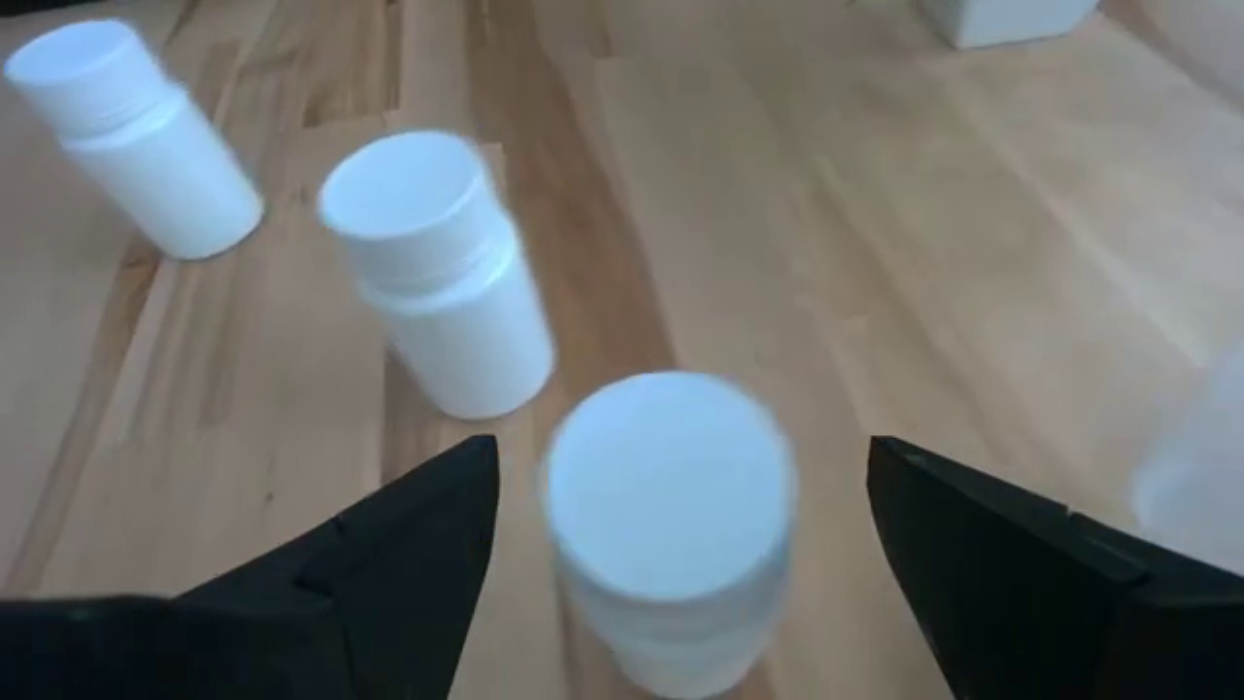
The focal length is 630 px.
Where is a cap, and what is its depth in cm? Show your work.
Pixel: (88, 76)
Opposite edges: (38, 113), (140, 37)
Size in the image = sqrt((140 - 38)^2 + (113 - 37)^2) = 127 px
Actual size ≈ 3.7 cm
Distance = focal length * actual size / size in the image = 630 * 3.7 / 127 = 18.4 cm
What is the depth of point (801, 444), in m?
0.167
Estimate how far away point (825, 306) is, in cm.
19.5
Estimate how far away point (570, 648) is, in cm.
14.2
